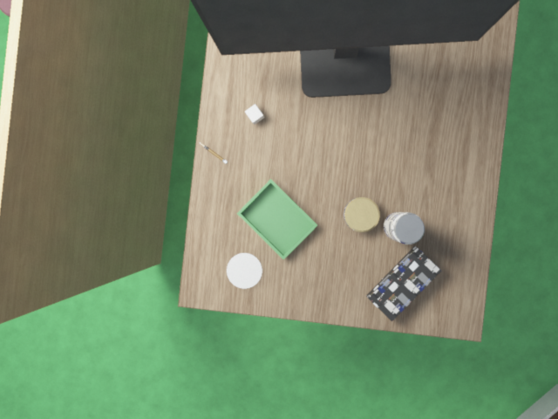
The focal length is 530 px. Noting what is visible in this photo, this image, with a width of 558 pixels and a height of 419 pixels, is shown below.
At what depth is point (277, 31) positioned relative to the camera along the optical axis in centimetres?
104.9

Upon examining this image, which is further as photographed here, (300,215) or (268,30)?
(300,215)

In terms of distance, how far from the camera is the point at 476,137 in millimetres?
1284

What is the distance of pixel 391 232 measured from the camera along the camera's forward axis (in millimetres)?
1175

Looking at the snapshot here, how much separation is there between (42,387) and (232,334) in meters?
0.81

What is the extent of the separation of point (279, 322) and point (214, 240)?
3.010ft

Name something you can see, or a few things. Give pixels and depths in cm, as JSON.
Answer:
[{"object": "monitor", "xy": [344, 34], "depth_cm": 108.1}, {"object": "tray", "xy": [276, 219], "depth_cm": 130.8}, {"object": "block", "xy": [255, 114], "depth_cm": 128.0}, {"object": "can", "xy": [361, 215], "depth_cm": 126.5}]

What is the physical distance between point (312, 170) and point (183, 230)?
3.252 ft

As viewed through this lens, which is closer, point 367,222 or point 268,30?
point 268,30

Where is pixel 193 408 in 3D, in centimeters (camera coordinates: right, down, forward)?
(-34.6, 80.9, 215.8)

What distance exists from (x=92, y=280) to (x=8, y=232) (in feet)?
1.54

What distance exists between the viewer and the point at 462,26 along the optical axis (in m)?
1.06

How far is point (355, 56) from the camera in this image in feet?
4.19

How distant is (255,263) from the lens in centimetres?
131.0

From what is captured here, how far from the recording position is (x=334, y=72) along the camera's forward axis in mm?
1292

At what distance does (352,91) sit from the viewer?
4.232ft

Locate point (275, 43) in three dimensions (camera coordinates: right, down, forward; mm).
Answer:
(-8, -353, 1120)

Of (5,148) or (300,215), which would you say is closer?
(5,148)
